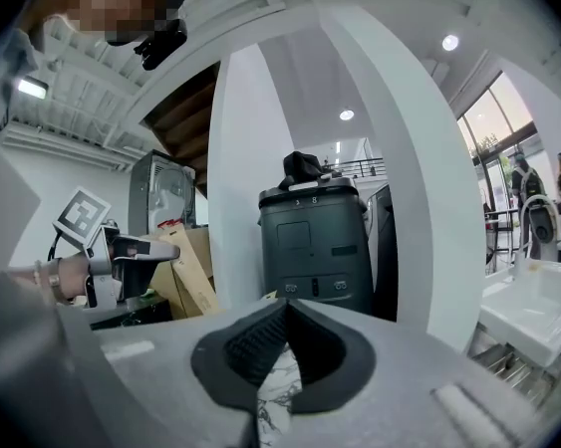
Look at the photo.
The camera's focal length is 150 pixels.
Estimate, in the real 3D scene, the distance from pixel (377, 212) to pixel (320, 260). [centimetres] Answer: 58.2 cm
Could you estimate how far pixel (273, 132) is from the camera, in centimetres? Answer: 178.1 cm
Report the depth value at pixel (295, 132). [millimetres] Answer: 5570 mm
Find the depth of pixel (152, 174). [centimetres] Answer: 110.5 cm
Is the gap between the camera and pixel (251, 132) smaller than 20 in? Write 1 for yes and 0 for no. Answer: 0
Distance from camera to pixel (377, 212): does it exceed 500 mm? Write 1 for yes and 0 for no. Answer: 1
